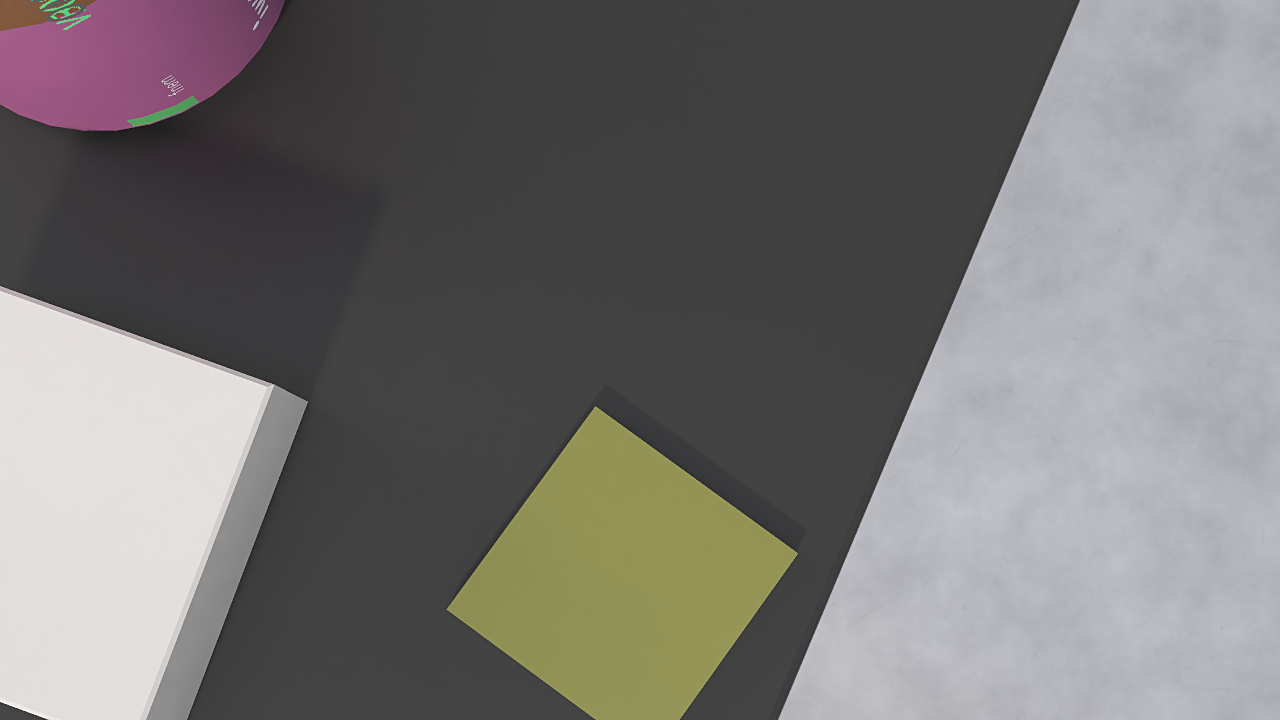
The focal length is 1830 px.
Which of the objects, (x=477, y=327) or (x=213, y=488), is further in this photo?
(x=477, y=327)

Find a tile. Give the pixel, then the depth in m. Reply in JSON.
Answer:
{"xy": [622, 578], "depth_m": 0.340}

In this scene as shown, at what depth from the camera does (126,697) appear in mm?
307

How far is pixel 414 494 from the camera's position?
34.6cm

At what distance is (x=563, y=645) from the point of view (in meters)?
0.34

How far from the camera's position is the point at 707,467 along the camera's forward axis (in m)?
0.35

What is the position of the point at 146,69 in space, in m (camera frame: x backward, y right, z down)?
(-0.318, -0.086, -0.051)

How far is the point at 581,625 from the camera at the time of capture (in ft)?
1.11

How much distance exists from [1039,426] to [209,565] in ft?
3.30

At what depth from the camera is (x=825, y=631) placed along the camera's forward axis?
1240mm

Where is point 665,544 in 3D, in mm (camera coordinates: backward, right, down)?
(-341, 5, 34)

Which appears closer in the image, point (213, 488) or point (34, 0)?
point (34, 0)

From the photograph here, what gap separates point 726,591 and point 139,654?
0.347 feet

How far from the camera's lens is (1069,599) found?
1.24 meters

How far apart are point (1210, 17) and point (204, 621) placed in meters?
1.11

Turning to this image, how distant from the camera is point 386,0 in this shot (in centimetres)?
35.6

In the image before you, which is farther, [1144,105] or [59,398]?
[1144,105]
